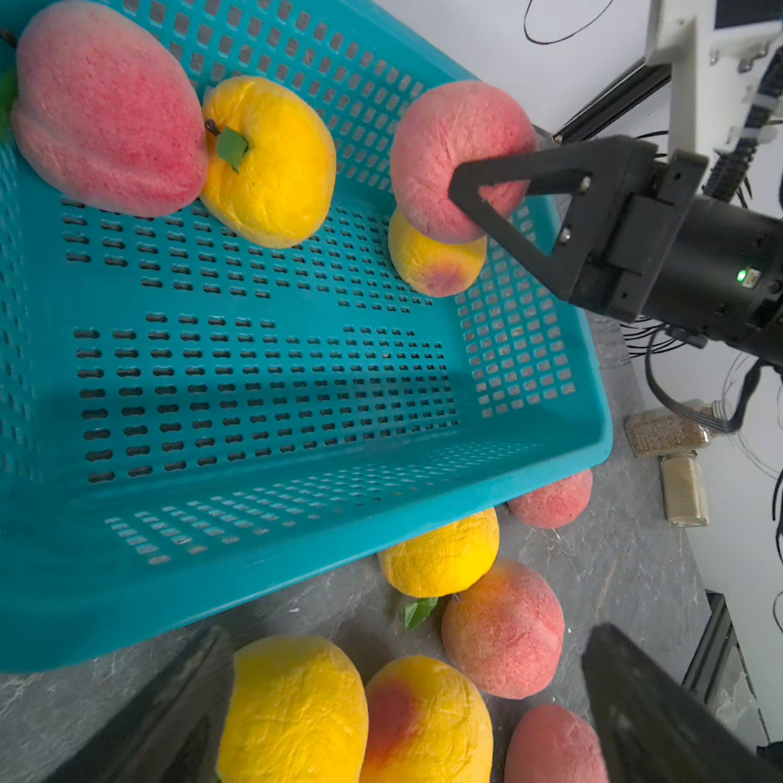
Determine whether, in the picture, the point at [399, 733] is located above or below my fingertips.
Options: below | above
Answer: below
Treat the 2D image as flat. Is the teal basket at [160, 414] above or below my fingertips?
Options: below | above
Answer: above
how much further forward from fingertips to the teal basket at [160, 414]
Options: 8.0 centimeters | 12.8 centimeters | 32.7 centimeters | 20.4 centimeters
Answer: 12.8 centimeters
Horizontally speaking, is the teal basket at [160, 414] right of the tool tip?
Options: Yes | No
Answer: No
